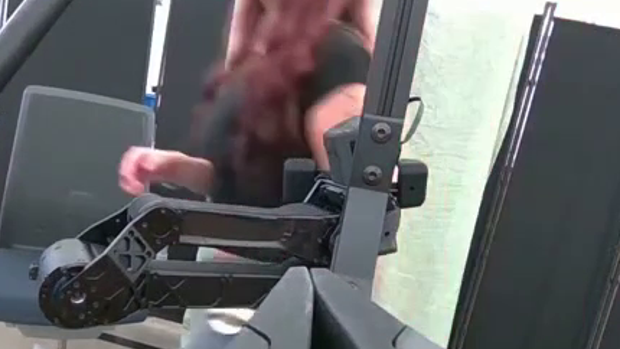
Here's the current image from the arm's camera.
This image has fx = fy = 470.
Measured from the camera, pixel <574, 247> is 2.1 m away.
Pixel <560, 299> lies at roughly 2.1 m from the camera.
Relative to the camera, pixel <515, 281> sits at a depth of 2.1 m.
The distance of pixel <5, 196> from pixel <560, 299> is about 2.3 m.
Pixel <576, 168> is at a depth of 2.1 m.
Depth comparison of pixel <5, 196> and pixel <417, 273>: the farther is pixel <417, 273>.
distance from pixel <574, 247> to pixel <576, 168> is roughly 0.3 m
